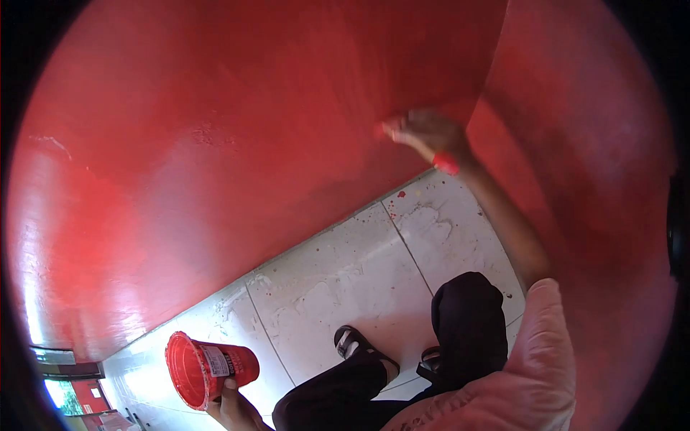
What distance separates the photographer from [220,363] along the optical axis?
0.575 feet

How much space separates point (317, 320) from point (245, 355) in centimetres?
50.4

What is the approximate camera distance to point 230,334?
2.494 ft

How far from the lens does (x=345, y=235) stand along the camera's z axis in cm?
73.2

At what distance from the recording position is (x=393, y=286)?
66.8cm

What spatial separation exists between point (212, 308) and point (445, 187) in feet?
3.457

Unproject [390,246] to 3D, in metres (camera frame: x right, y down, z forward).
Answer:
(0.144, 0.068, 0.689)

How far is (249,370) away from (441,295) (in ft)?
1.157

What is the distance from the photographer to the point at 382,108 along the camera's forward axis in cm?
30.9

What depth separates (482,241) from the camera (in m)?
0.613

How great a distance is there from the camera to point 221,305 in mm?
798

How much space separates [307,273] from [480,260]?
0.581 m

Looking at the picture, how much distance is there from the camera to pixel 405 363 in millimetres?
602

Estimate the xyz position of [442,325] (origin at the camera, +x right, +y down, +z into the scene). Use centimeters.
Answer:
(18.7, 19.3, 36.6)

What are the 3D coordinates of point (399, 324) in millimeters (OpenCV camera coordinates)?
(172, 317, 642)

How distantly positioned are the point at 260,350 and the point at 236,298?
22.8 centimetres

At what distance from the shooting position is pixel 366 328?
0.661 m
